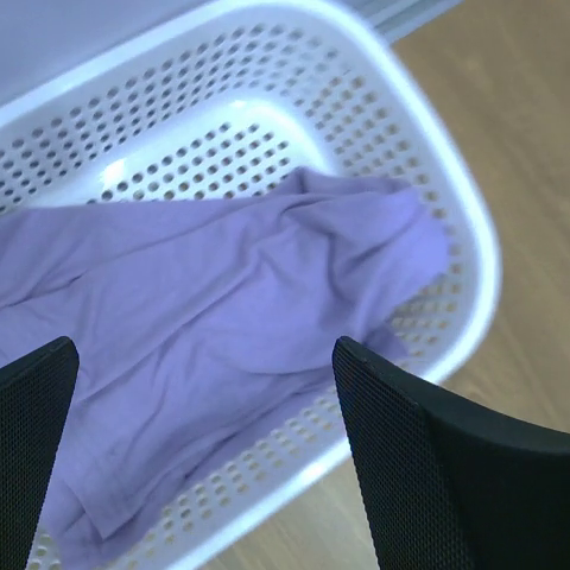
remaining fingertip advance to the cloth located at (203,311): 103 millimetres
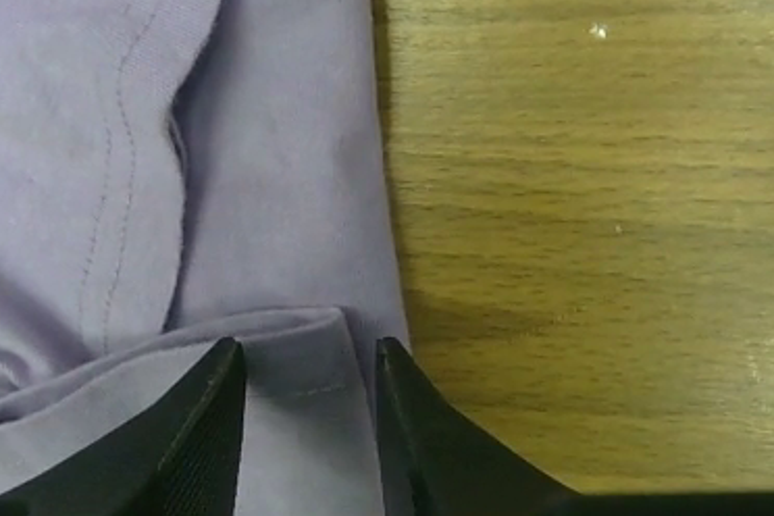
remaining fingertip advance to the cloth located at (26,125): 48 millimetres
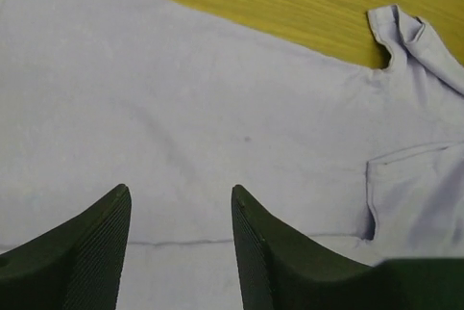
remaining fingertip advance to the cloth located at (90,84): 168 millimetres
